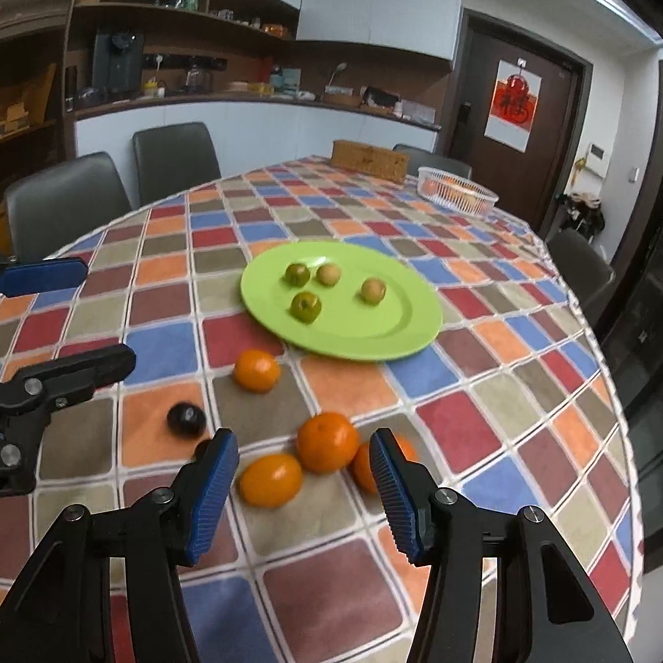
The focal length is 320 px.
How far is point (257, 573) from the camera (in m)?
0.15
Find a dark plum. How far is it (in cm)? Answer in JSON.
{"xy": [186, 420], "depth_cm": 19.4}
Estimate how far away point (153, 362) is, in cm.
25.2
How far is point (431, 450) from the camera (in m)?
0.22
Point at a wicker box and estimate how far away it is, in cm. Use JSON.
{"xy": [371, 159], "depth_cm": 86.7}
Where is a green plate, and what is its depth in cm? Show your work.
Position in the image: (412, 325)
Edges: (240, 277), (441, 323)
Span in the image = √((441 - 240)² + (323 - 277)²) = 206 px
Actual span ≈ 21.7 cm
Depth = focal length × actual span / span in the image = 320 × 21.7 / 206 = 33.7 cm
